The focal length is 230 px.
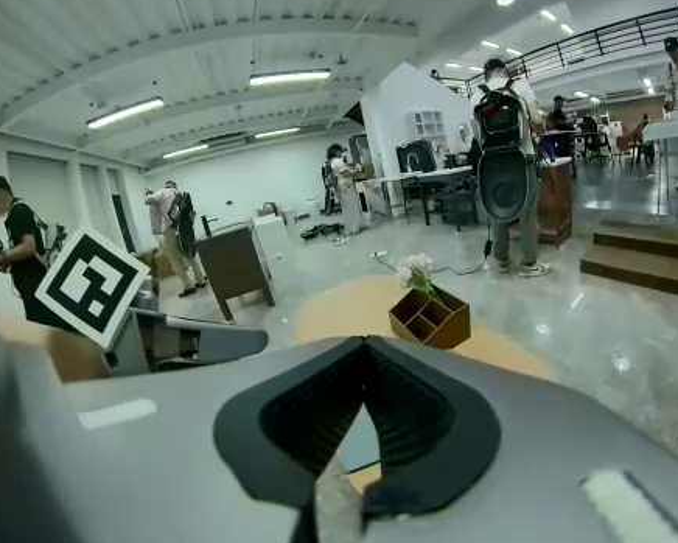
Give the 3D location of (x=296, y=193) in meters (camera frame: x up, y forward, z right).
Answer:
(1.634, 4.808, -0.941)

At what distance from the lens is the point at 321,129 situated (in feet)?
14.811

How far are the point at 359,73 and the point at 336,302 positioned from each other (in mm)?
4246

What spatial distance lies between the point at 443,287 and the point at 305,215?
3.883 m

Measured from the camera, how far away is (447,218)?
9.885 ft

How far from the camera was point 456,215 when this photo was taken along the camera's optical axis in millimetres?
2720

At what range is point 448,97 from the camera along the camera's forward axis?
3.955 m

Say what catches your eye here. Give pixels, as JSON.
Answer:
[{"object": "box", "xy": [429, 319]}]

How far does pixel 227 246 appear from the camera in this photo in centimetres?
182.9

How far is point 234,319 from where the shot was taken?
206.8 cm

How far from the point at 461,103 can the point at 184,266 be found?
6.199 meters

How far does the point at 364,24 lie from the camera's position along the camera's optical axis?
69.00 inches

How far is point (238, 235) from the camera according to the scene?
1.828 meters

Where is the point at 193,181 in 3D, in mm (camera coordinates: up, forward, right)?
(1786, 4407, -3160)

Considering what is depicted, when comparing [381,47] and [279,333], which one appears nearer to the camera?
[279,333]

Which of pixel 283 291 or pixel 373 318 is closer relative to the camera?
pixel 373 318

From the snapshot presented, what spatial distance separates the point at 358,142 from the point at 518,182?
13.591ft

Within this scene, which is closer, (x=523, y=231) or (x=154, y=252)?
(x=523, y=231)
